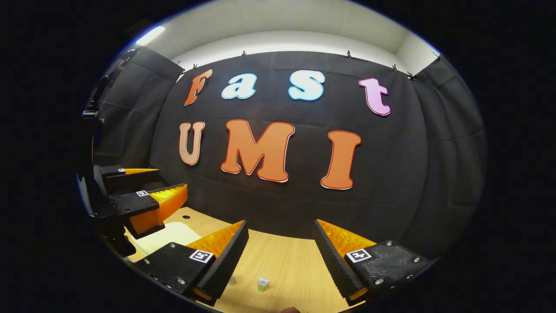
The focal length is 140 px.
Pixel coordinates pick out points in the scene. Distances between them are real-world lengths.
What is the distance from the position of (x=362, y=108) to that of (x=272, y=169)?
558mm

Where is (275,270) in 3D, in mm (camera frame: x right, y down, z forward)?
(1, 462, 447)

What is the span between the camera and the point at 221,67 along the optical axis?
686 mm

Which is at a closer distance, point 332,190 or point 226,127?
point 332,190

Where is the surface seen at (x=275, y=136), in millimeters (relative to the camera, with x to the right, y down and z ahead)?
(0, -175, 633)

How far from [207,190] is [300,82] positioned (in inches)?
33.30

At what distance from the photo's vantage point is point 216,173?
0.74m

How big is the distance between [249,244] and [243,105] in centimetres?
81.4

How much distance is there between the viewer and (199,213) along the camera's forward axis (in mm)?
859

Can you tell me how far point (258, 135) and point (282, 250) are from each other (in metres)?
0.65

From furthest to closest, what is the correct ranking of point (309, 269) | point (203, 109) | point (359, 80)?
point (203, 109) > point (359, 80) > point (309, 269)

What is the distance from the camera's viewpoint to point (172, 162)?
0.82 metres

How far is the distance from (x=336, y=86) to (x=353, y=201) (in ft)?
2.13

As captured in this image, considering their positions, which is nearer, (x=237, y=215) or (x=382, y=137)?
(x=382, y=137)

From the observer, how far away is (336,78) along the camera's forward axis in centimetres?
53.7

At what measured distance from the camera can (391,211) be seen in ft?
1.86

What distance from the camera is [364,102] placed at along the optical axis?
526 mm

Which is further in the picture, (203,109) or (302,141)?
(203,109)

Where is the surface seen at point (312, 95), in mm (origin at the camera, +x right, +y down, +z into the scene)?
(177, -403, 582)

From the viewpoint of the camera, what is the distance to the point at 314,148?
1.998ft

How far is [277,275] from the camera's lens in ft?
1.35

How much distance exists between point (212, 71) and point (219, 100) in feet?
1.12

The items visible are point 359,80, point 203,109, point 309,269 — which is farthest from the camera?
point 203,109
